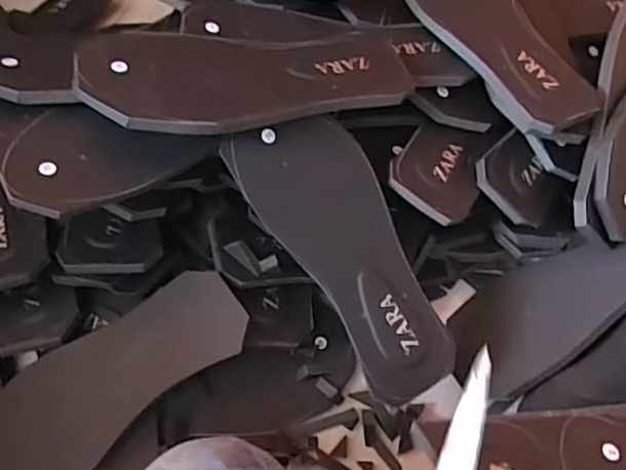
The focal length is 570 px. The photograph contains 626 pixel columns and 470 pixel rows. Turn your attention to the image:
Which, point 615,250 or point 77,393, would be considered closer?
point 77,393

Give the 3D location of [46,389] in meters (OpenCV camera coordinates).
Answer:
(-0.219, 0.127, 0.473)

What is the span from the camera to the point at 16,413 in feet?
1.541

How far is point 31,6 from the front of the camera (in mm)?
707

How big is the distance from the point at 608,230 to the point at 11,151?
478 millimetres

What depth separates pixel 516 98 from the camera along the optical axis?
48.7 cm

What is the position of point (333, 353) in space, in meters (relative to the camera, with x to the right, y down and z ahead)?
(0.018, 0.106, 0.512)

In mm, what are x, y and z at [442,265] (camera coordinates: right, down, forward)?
(118, 27, 521)

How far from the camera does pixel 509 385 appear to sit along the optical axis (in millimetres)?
465

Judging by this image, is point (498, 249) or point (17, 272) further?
point (498, 249)

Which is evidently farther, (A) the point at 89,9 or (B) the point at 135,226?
(A) the point at 89,9

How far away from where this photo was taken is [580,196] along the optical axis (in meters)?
0.486

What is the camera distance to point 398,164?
1.570 ft

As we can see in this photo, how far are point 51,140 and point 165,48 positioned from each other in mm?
109

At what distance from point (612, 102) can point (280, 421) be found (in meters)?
0.398

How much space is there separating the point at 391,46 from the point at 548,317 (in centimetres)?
26.7

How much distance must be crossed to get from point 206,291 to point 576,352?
0.299 m

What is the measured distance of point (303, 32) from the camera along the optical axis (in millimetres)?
505

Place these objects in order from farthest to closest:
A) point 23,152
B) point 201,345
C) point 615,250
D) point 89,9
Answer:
point 89,9, point 615,250, point 201,345, point 23,152

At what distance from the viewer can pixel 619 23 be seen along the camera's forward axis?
50.9 centimetres

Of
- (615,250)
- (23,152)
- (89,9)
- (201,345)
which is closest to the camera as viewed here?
(23,152)

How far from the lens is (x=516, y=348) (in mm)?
480

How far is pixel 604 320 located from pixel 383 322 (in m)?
0.187
